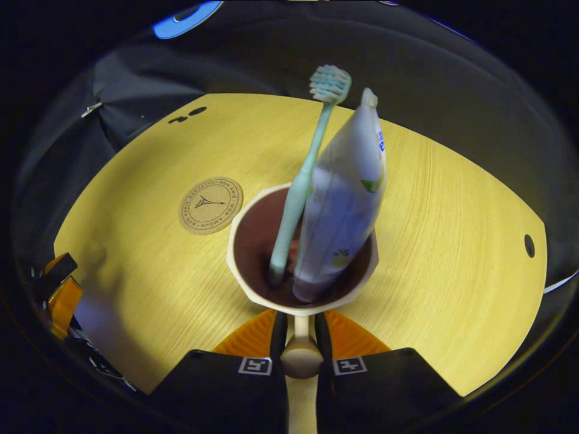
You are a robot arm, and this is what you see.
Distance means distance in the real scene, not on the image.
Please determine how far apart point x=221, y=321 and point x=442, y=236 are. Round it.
10in
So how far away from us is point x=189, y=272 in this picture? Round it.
7in
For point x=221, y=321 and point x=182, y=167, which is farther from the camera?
Point x=182, y=167
